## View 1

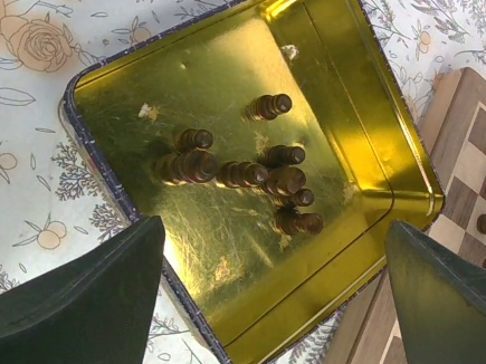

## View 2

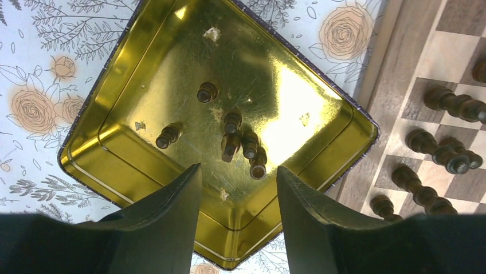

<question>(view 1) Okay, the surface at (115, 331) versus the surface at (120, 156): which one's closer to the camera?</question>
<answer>the surface at (115, 331)</answer>
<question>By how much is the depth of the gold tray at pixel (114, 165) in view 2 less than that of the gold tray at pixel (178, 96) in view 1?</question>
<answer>5.5 cm</answer>
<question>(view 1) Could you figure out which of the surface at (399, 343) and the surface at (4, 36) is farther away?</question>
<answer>the surface at (399, 343)</answer>
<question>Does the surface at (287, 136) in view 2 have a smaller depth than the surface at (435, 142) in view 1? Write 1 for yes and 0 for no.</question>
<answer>1</answer>
